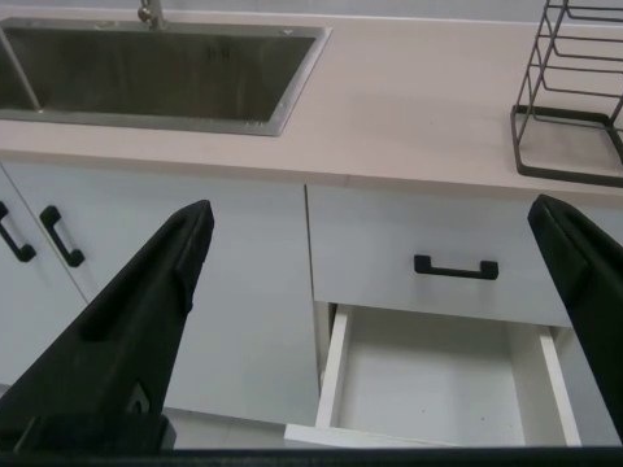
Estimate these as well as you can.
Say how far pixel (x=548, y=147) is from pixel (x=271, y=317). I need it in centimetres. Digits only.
43.1

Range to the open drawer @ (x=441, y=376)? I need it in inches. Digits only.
26.8

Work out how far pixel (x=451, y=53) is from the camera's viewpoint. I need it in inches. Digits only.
27.5

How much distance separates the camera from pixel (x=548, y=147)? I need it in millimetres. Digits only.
457

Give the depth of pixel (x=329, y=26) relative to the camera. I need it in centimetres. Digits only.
83.8

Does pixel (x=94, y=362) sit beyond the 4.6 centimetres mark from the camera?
Yes.

